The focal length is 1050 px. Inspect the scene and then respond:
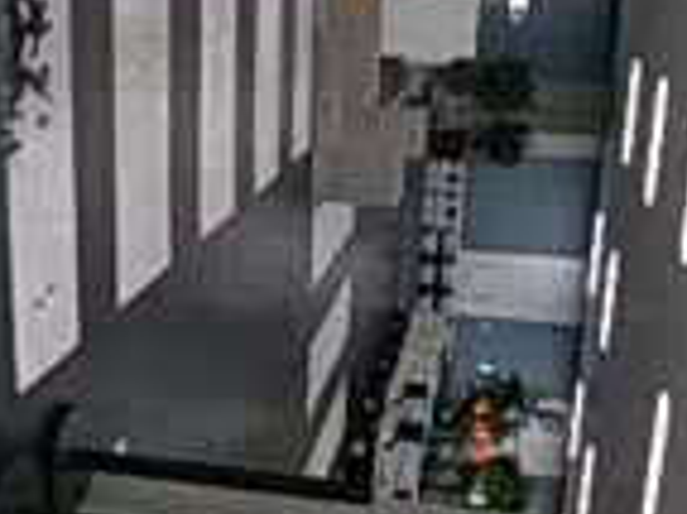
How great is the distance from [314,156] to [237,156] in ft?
6.749

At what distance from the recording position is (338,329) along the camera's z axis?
8690mm

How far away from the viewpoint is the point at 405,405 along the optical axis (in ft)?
34.853

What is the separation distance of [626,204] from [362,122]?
5601 mm

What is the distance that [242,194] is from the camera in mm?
4865

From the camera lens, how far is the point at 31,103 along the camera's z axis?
255.8 centimetres

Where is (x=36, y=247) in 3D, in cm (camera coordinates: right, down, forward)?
(-80.6, -2.6, 264.4)

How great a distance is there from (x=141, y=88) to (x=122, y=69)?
189 mm

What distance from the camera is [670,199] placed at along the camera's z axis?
9.610 meters

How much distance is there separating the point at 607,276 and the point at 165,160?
10.404 meters

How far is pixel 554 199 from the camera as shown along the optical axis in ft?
49.802

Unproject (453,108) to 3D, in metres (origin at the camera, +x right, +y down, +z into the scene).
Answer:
(1.483, -2.100, 15.156)

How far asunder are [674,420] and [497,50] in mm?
7827

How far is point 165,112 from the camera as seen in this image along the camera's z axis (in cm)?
362.1

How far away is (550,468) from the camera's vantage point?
1418.6 centimetres

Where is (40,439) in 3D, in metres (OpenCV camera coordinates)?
(-0.832, 0.501, 2.761)

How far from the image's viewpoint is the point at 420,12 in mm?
8753
